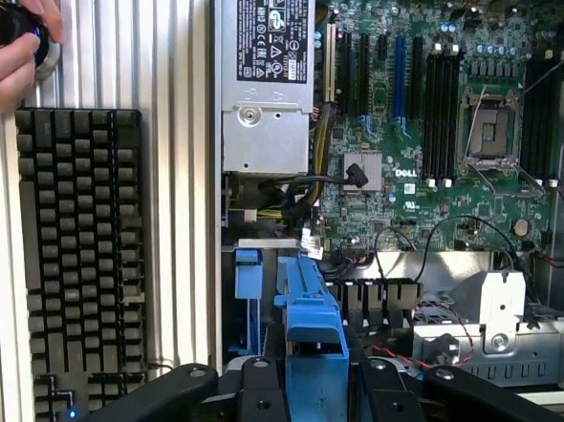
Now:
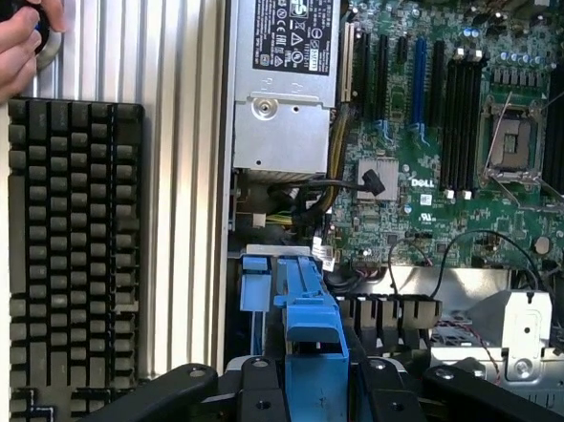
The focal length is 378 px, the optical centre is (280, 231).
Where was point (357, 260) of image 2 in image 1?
[345, 247]
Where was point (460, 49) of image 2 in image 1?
[437, 44]
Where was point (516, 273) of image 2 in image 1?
[498, 254]
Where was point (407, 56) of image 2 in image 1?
[388, 53]
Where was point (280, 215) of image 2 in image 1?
[270, 209]
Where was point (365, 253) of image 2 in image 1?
[353, 241]
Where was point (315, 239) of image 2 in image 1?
[304, 230]
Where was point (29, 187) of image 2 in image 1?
[38, 192]
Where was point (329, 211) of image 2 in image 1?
[316, 204]
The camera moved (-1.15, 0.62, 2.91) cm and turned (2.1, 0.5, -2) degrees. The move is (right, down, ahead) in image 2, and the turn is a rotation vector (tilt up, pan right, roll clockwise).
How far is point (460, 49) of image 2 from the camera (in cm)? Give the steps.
In image 1: (437, 44)
Lens distortion: small
With the camera's turn undone = (437, 44) rotated by (-2.1, -0.5, 2) degrees = (437, 67)
Disparity in x = 437 - 460 = -23 px
Pixels from centre = 437 - 280 = 157 px
Depth = (focal length × move right - pixels from centre × move ahead) / disparity = (378 × (-1.15) - 157 × 2.91) / (-23) = (-434.7 - 456.87) / (-23) = -891.57 / (-23) = 38.8 cm
